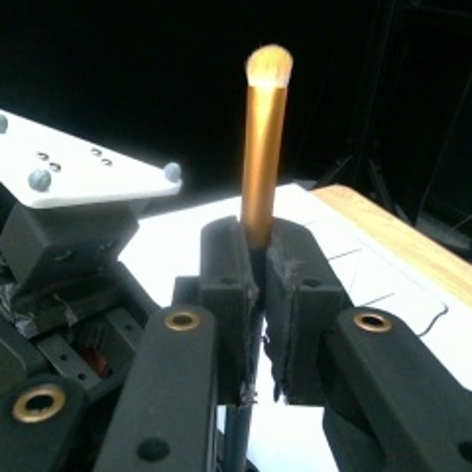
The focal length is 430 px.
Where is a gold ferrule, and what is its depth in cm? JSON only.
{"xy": [266, 99], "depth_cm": 8.0}
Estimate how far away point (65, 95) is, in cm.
114.8
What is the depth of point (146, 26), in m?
1.15
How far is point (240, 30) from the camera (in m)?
1.26
